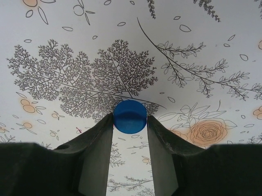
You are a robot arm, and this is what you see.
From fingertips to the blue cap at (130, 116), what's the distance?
1.4 centimeters
